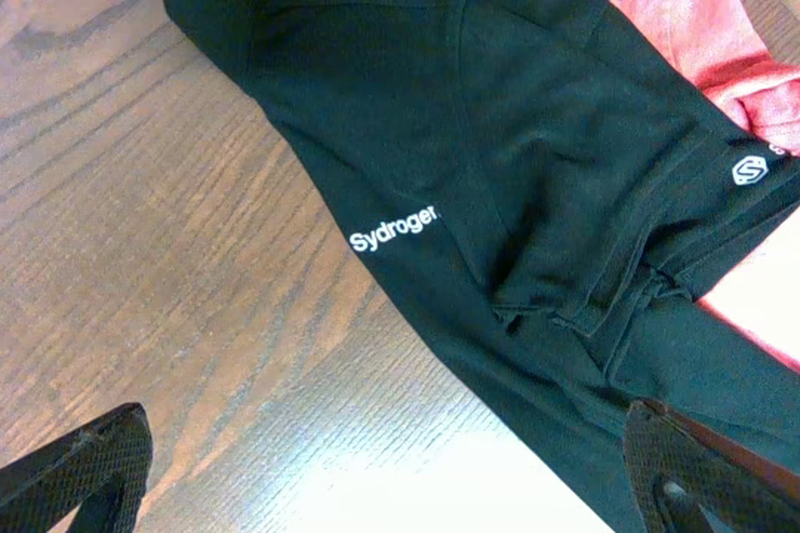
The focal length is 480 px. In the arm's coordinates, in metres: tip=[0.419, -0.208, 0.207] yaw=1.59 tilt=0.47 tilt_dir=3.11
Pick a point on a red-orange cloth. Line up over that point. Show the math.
Red-orange cloth: pixel (774, 95)
Going straight down, the gripper lands at: (374, 333)
Gap right in the image ≈ 0.240 m
Gap up in the image ≈ 0.148 m
Image right, in the arm's axes = (cos(yaw), sin(yaw)) = (cos(1.59), sin(1.59)) = (-0.019, 1.000)
Image up, in the arm's axes = (-sin(yaw), cos(yaw)) = (-1.000, -0.019)
Move = gap right · image right + gap up · image up = 0.240 · (-0.019, 1.000) + 0.148 · (-1.000, -0.019) = (-0.153, 0.237) m
New position = tip + move = (0.419, -0.208) + (-0.153, 0.237) = (0.266, 0.029) m
Distance to move = √((-0.153)² + 0.237²) = 0.282 m
Lined up before moving (within 0.02 m)? 0.282 ≥ 0.02, so no
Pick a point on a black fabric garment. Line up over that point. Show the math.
Black fabric garment: pixel (526, 165)
Going straight down, the gripper lands at: (374, 333)
Gap right in the image ≈ 0.093 m
Gap up in the image ≈ 0.106 m
Image right, in the arm's axes = (cos(yaw), sin(yaw)) = (cos(1.59), sin(1.59)) = (-0.019, 1.000)
Image up, in the arm's axes = (-sin(yaw), cos(yaw)) = (-1.000, -0.019)
Move = gap right · image right + gap up · image up = 0.093 · (-0.019, 1.000) + 0.106 · (-1.000, -0.019) = (-0.108, 0.091) m
New position = tip + move = (0.419, -0.208) + (-0.108, 0.091) = (0.311, -0.117) m
Distance to move = √((-0.108)² + 0.091²) = 0.141 m
Lined up before moving (within 0.02 m)? 0.141 ≥ 0.02, so no
